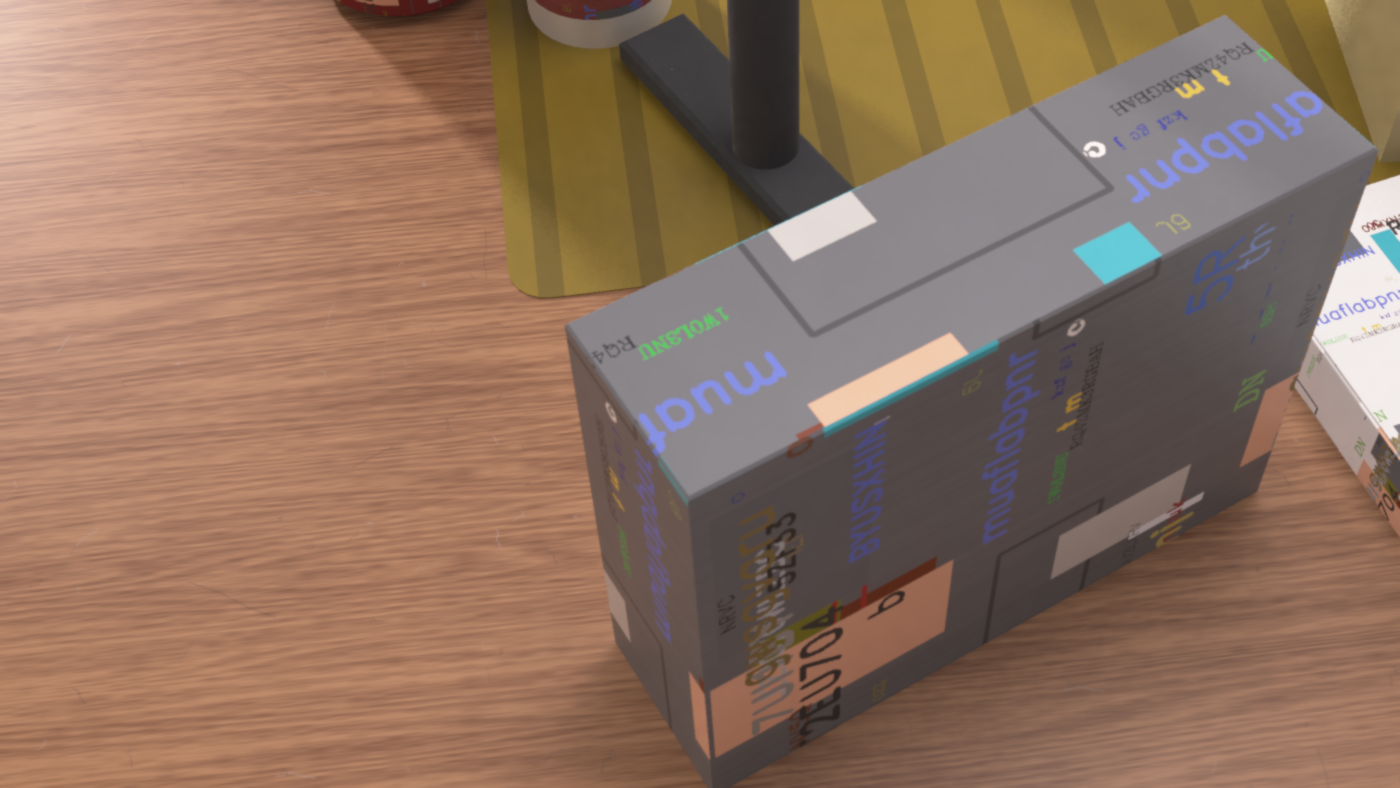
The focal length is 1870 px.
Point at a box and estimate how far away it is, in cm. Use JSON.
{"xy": [957, 390], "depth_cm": 45.3}
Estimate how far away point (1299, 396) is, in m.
0.629
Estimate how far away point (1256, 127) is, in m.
0.485
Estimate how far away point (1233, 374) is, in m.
0.531
